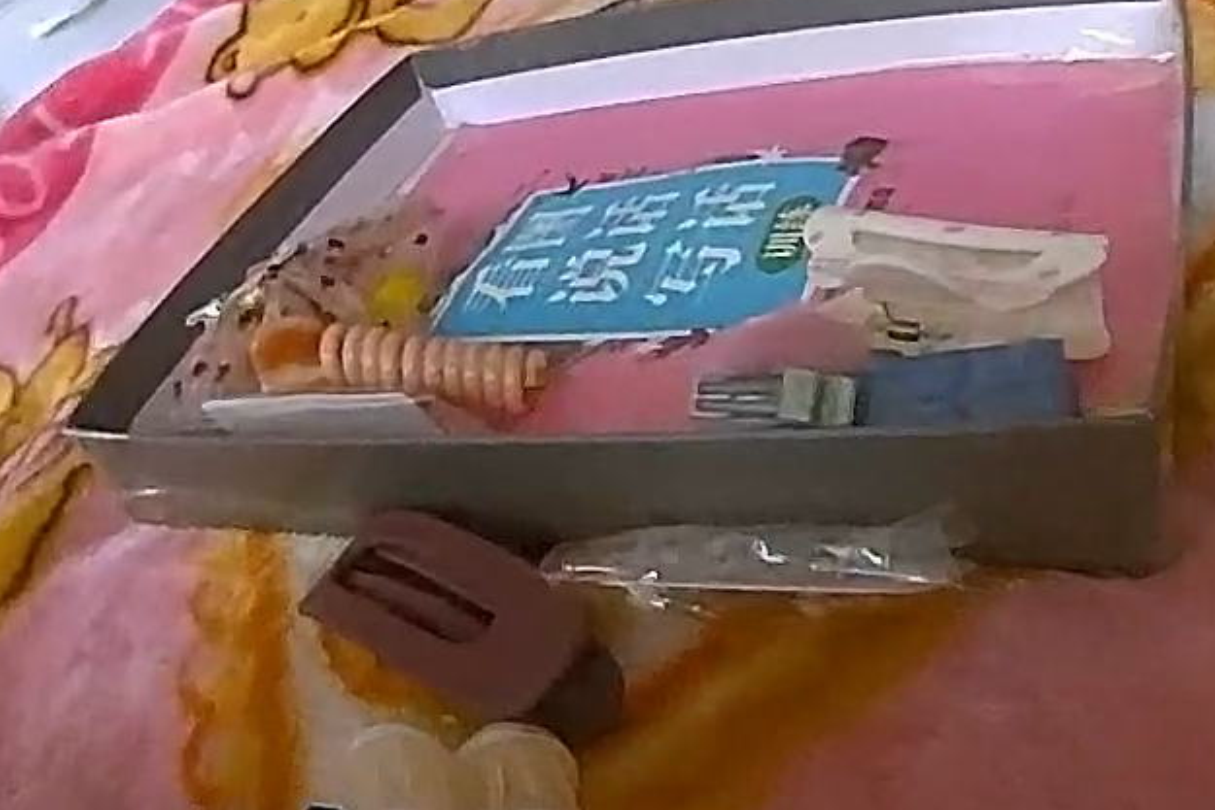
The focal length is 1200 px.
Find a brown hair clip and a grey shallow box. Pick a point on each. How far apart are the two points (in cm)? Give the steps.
Brown hair clip: pixel (465, 634), depth: about 23.2 cm
Grey shallow box: pixel (640, 488), depth: about 24.3 cm
Gap in the image plane: about 4.5 cm
Depth gap = 24.3 - 23.2 = 1.1 cm
Straight-line distance = sqrt(gap in the image plane^2 + depth gap^2) = sqrt(4.5^2 + 1.1^2) = 4.6 cm
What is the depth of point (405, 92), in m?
0.447
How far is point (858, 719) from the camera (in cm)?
21.7
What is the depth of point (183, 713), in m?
0.264
